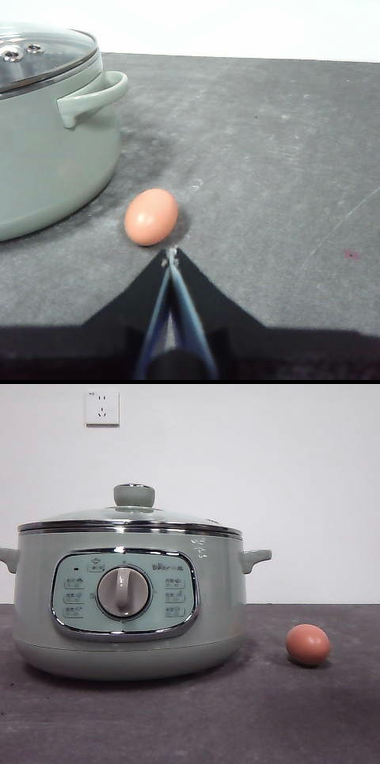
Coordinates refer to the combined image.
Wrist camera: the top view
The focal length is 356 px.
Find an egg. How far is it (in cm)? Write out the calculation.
Pixel: (150, 216)
Endpoints: (130, 238), (172, 195)
Span in pixels = √((172 - 130)² + (238 - 195)²) = 60 px
Actual span ≈ 5.3 cm
Distance from the camera = focal length × actual span / span in pixels = 356 × 5.3 / 60 = 31.4 cm
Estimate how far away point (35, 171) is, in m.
0.285
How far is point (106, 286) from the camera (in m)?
0.277
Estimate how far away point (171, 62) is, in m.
0.757
